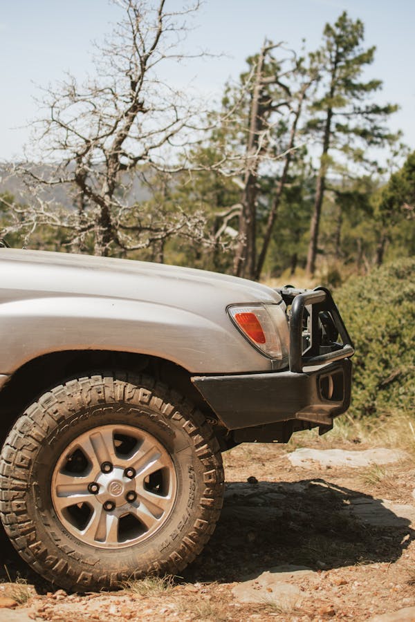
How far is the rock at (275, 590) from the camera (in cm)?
300.2
